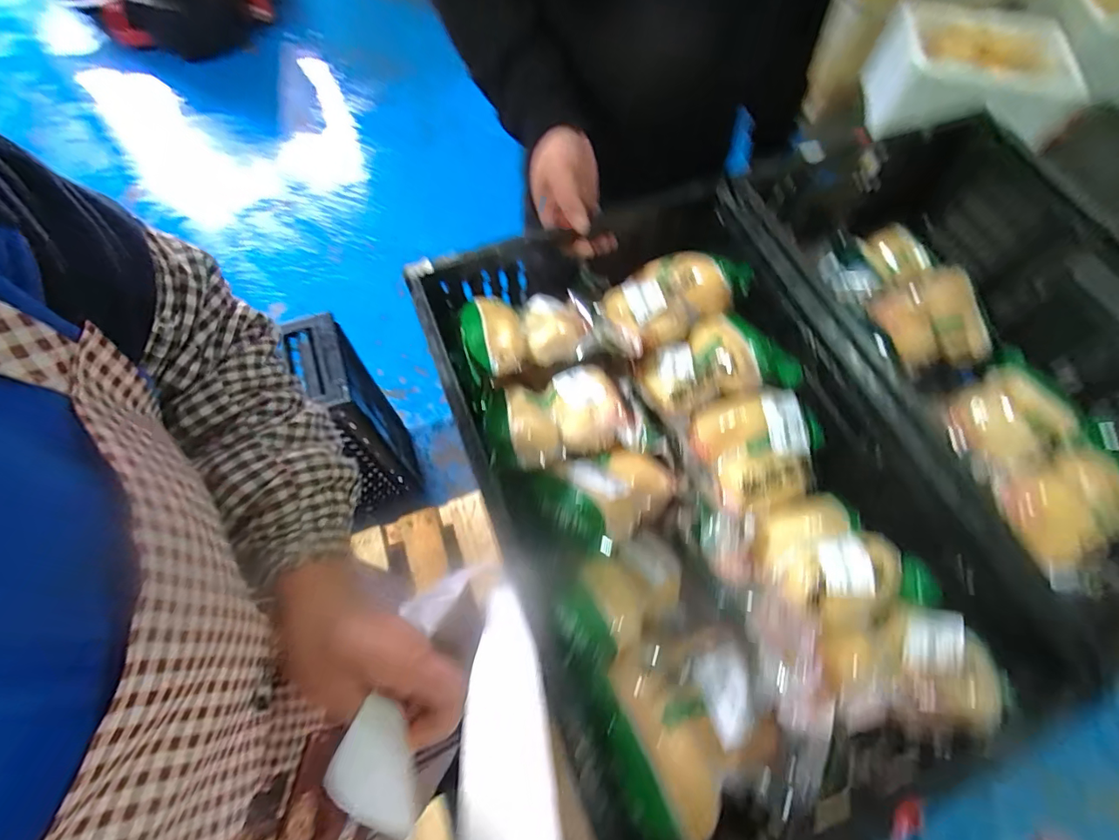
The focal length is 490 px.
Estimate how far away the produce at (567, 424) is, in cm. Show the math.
Edge pixels: (487, 439), (624, 398)
Physical span ≈ 15.3 cm
Span in pixels = √((624 - 487)² + (439 - 398)²) = 143 px
Depth = focal length · physical span / span in pixels = 490 · 15.3 / 143 = 52.4 cm
